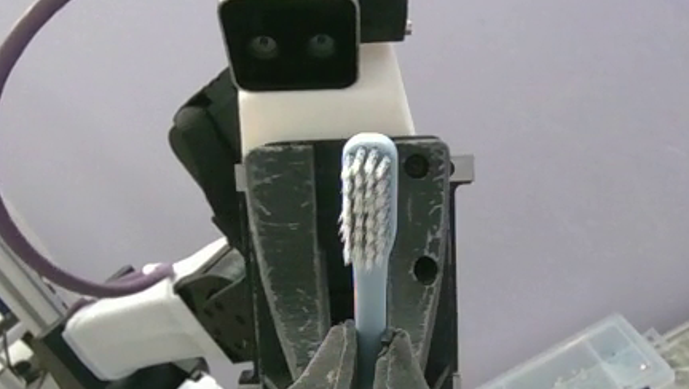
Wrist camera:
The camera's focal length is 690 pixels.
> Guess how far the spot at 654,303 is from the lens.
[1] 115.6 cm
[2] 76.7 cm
2
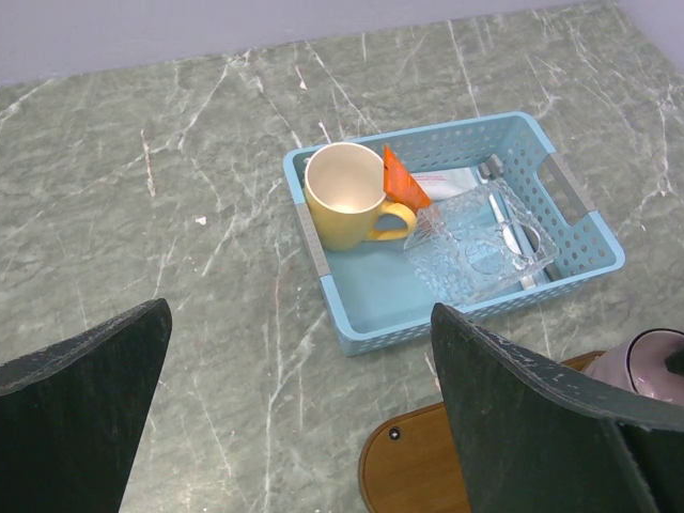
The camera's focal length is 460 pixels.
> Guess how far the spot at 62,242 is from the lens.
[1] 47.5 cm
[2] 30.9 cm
1
